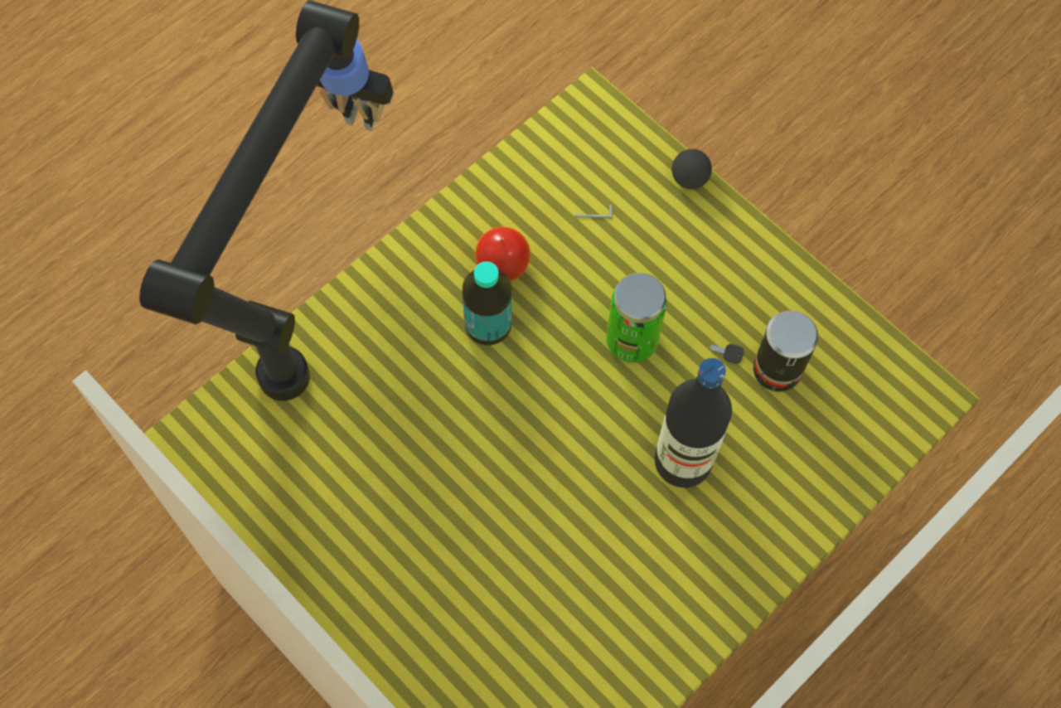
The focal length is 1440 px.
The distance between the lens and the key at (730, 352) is 1.94 m.
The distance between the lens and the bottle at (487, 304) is 1.84 m.
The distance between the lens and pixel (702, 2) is 3.06 m.
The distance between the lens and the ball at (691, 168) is 2.00 m.
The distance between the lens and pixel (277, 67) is 2.98 m.
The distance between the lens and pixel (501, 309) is 1.86 m.
